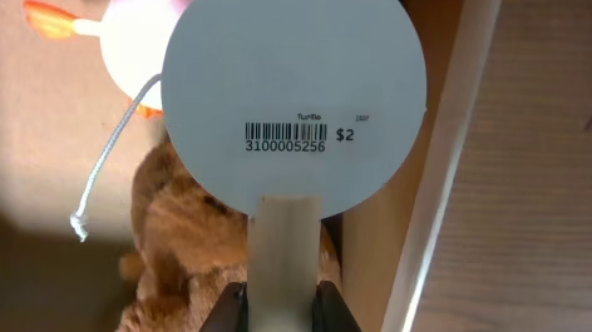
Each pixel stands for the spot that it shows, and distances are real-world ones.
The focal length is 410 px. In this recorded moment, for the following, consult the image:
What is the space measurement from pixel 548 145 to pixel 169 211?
0.621 feet

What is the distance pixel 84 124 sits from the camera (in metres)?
0.188

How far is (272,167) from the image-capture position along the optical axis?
0.082 meters

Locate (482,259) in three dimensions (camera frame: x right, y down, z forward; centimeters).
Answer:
(10.4, 5.3, 23.2)

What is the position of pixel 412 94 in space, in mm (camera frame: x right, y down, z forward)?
(23, -14, 82)

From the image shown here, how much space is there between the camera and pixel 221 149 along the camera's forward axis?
8.0cm

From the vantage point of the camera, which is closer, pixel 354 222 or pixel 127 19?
pixel 127 19

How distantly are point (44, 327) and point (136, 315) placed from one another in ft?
0.378

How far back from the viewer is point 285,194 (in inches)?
3.26

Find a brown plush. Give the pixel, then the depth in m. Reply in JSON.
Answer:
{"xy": [174, 254], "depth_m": 0.140}

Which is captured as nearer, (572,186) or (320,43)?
(320,43)

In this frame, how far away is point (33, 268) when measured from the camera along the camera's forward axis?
0.211m

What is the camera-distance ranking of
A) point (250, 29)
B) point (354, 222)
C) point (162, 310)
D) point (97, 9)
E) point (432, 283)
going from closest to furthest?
point (250, 29) → point (162, 310) → point (97, 9) → point (354, 222) → point (432, 283)

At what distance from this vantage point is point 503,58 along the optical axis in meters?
0.196

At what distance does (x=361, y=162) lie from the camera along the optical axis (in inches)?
3.28

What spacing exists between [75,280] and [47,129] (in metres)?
0.084

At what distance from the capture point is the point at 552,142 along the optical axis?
21.2 cm

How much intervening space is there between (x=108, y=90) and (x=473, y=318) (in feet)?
0.777
